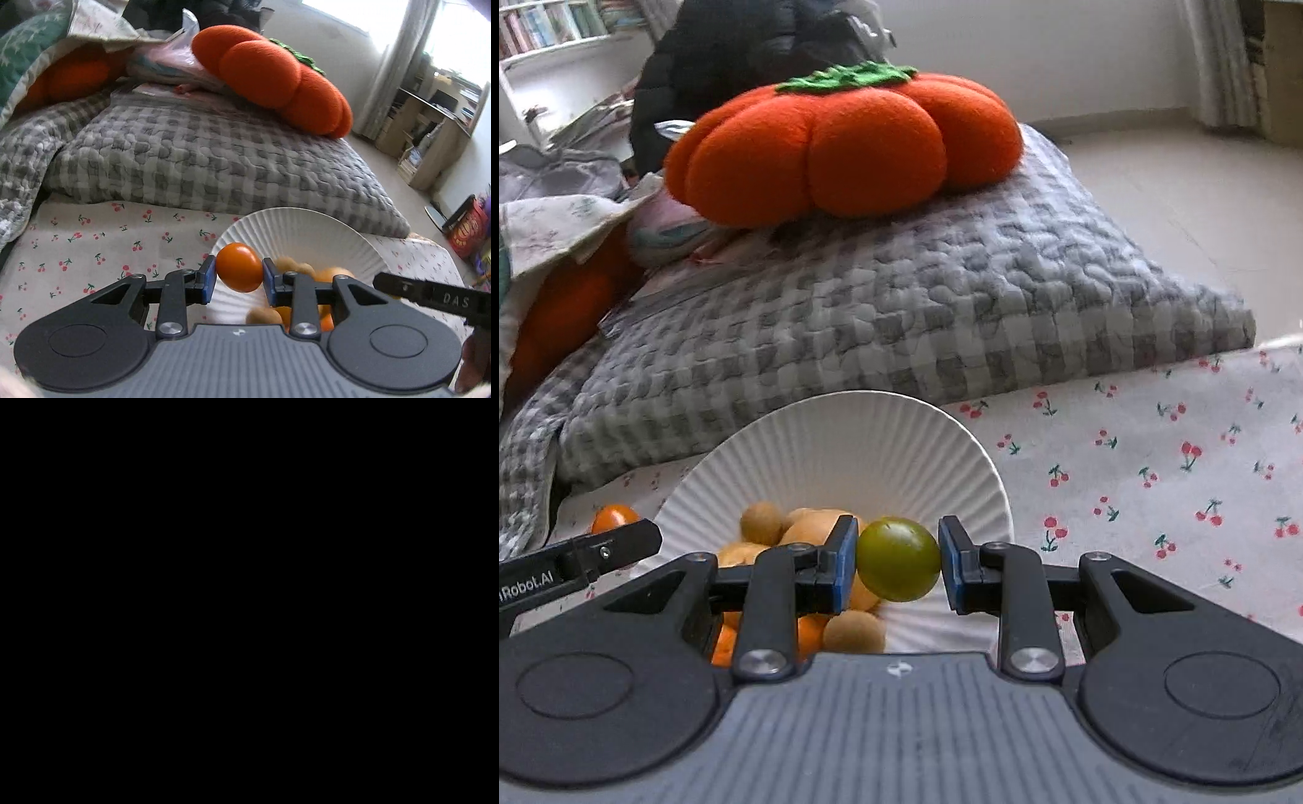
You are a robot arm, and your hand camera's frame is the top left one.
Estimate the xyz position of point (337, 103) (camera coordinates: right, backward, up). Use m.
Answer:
(0.172, -0.342, 0.187)

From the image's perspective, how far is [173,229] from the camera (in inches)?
9.75

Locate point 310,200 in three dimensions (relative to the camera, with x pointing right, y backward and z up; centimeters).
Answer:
(9.6, -29.6, 1.3)

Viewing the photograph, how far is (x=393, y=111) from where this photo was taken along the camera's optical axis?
5.649 ft

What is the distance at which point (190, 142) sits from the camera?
0.900 feet

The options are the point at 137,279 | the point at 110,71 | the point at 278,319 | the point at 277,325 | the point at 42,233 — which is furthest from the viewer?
the point at 110,71

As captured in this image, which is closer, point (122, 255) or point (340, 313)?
point (340, 313)

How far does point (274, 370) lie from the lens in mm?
44

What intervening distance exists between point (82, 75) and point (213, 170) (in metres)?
0.34

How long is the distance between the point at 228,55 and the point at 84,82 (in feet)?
0.92

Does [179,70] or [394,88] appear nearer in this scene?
[179,70]

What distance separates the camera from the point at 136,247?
22.2cm

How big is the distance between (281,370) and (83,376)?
0.05 meters

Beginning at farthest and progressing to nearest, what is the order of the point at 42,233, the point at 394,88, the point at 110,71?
the point at 394,88 → the point at 110,71 → the point at 42,233

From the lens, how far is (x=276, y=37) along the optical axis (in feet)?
5.35

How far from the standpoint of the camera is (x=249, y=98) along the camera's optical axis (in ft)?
1.08

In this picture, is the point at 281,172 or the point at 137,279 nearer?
the point at 137,279

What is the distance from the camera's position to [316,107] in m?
0.33

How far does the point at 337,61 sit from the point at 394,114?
756mm

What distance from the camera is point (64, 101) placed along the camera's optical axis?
1.010 feet

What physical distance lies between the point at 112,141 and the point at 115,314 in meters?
0.25

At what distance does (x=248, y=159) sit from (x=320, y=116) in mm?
165

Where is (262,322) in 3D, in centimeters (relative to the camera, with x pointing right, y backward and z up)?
(1.8, -15.5, -8.4)
